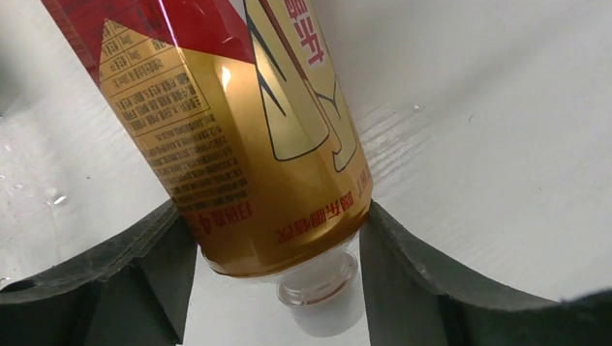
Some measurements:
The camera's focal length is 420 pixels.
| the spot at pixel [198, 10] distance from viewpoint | 9 cm |
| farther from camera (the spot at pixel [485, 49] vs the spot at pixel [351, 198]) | The spot at pixel [485, 49] |
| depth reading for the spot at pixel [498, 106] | 17 cm |
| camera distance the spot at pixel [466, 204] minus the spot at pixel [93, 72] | 9 cm |
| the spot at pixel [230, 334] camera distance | 21 cm |
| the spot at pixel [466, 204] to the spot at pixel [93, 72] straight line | 16 cm |
